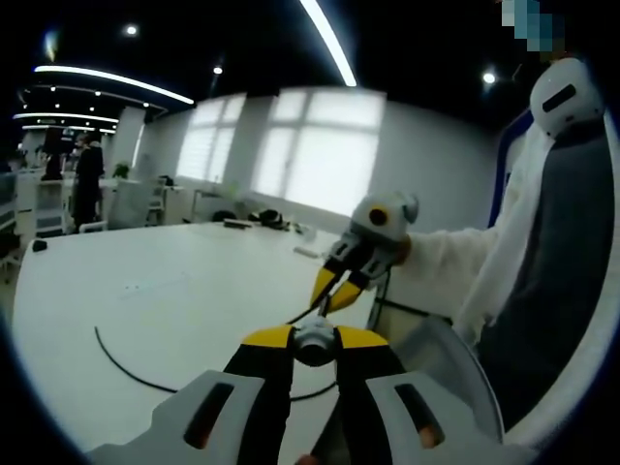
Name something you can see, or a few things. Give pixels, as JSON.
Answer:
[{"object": "cable gland", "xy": [314, 346]}]

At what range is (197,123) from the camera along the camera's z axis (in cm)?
320.4

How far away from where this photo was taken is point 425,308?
2.186 m

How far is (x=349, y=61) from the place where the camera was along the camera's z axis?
5.139ft

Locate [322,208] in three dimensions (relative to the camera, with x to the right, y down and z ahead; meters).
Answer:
(0.110, -0.301, 2.555)

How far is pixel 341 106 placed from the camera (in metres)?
2.328

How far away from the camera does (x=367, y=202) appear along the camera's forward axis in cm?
26.3

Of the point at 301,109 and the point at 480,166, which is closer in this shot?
the point at 480,166

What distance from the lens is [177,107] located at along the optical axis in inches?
133.48

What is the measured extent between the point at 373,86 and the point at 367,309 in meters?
2.722

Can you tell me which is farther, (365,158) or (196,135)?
(196,135)

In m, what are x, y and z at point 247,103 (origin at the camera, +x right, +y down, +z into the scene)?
(-1.089, -2.148, 2.782)

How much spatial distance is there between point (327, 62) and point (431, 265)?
9.636 feet

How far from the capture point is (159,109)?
3436 millimetres

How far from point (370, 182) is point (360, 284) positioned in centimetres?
227.7

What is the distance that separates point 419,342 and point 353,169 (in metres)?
2.334

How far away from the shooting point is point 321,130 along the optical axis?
2.458 m

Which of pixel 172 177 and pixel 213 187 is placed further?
pixel 172 177
